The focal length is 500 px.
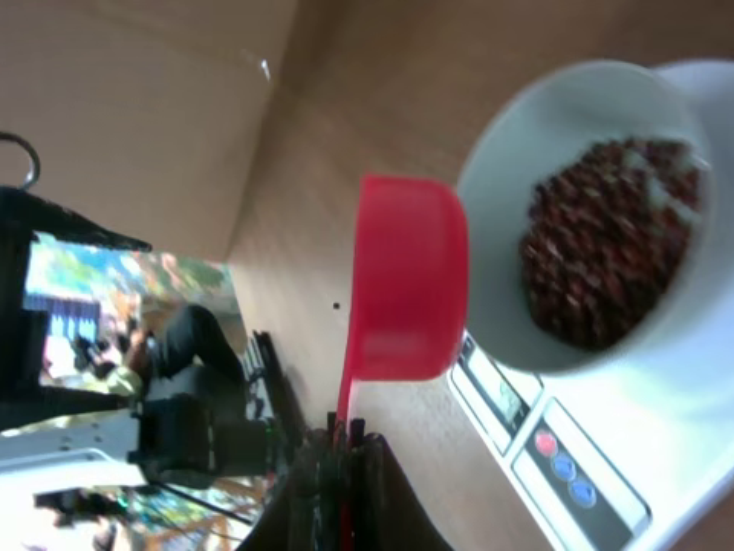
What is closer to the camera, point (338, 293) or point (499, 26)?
point (499, 26)

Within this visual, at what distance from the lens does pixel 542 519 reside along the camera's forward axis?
257 mm

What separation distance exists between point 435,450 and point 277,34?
2.599 feet

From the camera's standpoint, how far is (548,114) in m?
0.218

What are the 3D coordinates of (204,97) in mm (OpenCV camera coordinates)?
(-295, -323, 889)

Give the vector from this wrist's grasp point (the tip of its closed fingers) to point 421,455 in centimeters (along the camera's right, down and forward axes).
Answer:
(4.3, 10.1, 28.1)

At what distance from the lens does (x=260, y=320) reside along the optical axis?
2.510ft

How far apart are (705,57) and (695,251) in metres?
0.149

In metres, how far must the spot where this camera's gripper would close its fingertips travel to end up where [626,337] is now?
0.150

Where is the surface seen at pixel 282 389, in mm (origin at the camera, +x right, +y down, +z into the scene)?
(-109, 146, 636)

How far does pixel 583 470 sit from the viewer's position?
9.29 inches

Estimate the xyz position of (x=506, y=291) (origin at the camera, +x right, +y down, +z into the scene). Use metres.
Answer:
(0.067, 0.008, 0.240)

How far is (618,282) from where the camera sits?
0.206 meters

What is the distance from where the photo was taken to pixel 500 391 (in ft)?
0.955

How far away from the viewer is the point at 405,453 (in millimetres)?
393

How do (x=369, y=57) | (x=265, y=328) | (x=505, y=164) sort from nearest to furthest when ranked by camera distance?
(x=505, y=164)
(x=369, y=57)
(x=265, y=328)

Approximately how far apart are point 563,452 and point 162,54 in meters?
0.869

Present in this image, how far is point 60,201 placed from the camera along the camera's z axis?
2.902 ft

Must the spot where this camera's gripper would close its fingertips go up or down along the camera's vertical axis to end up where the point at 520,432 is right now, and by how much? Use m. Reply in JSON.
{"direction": "down", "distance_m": 0.052}

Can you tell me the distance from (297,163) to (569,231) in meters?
0.561

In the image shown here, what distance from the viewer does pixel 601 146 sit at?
0.743 ft

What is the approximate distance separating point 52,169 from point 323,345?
0.644 meters

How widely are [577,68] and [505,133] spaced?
0.044 m

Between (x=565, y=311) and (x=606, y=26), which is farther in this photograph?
(x=606, y=26)

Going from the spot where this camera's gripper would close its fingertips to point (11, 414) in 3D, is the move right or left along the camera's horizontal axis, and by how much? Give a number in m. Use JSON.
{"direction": "left", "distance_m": 0.194}

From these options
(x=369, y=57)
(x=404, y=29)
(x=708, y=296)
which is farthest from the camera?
(x=369, y=57)

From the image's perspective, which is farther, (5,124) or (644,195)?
(5,124)
